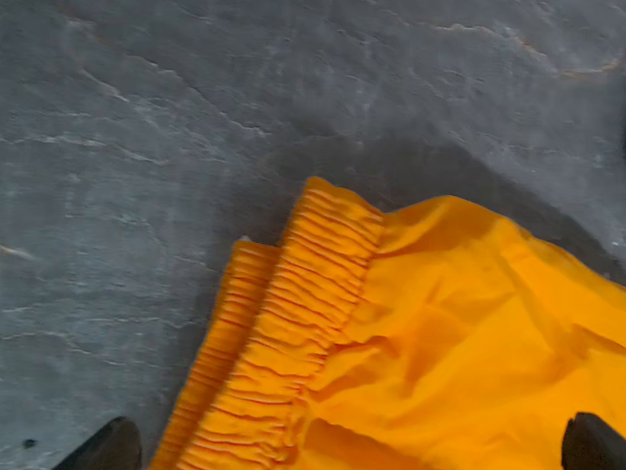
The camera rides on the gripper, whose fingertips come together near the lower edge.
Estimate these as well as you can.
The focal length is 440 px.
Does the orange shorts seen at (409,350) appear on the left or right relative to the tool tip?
Right.
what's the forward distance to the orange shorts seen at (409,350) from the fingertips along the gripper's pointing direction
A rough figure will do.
10cm.
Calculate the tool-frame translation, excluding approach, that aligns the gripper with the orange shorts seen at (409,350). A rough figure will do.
3cm to the right, then 7cm down.
